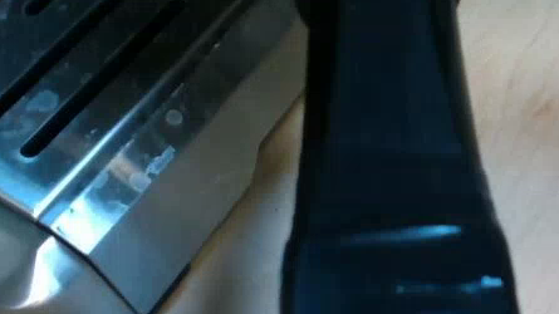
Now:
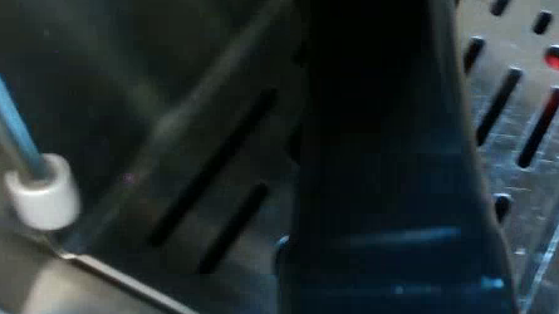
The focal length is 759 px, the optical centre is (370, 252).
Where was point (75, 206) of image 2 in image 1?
out of view
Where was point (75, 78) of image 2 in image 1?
out of view
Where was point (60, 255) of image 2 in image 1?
out of view
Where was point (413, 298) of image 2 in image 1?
moved
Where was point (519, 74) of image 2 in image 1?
out of view
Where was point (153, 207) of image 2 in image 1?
out of view
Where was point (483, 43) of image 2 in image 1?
out of view
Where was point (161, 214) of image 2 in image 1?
out of view
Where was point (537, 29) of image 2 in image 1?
out of view
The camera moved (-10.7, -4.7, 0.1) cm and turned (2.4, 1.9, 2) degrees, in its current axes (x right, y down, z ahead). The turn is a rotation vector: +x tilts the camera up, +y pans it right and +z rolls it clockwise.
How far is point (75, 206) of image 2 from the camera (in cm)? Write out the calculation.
Match in image 1: out of view, so can't triangulate
Depth by eye ~ 18.2 cm
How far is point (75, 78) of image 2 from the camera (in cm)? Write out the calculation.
Match in image 1: out of view, so can't triangulate
Depth by eye ~ 17.7 cm
